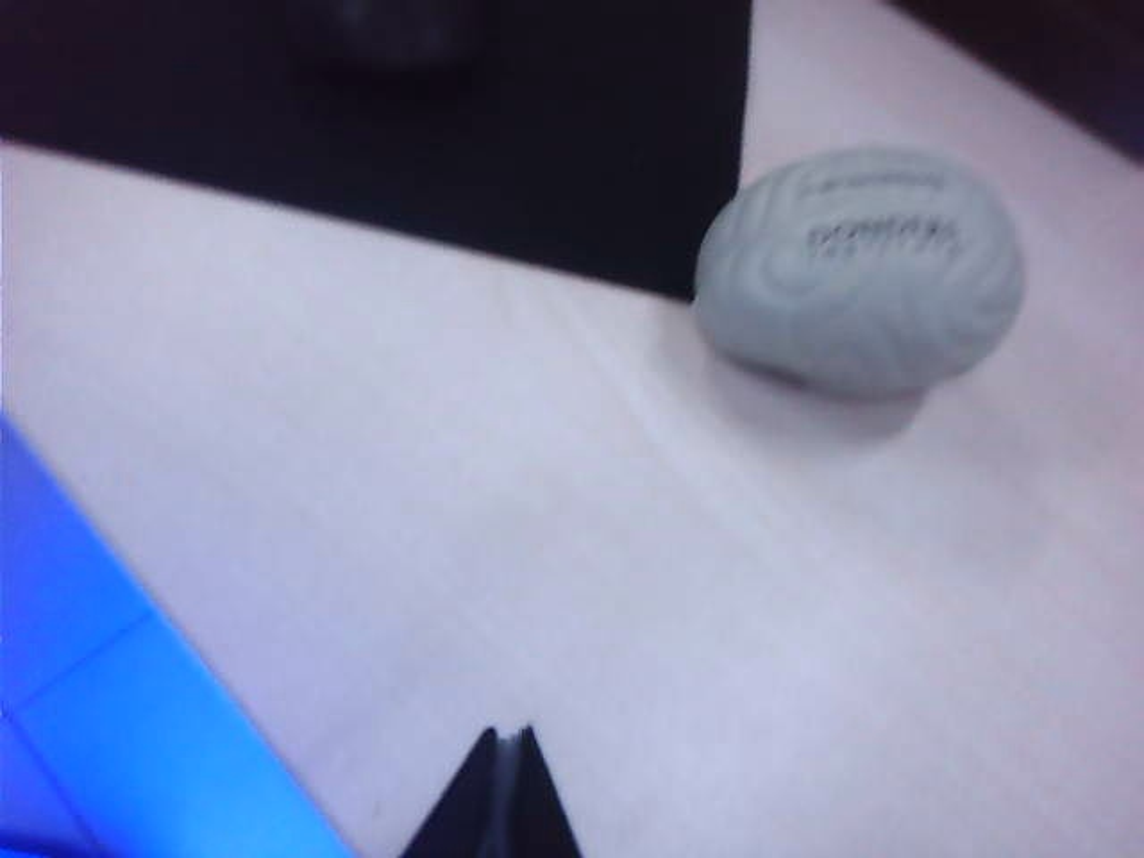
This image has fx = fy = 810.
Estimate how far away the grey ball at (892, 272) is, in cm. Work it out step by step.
Real span ≈ 7.1 cm
Opposite edges: (698, 272), (1021, 272)
Span in the image = 1021 - 698 = 323 px
Distance = focal length · real span / span in the image = 810 · 7.1 / 323 = 17.8 cm
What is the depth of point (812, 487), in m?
0.20
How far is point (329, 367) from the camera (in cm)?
19.0
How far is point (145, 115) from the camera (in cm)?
22.0
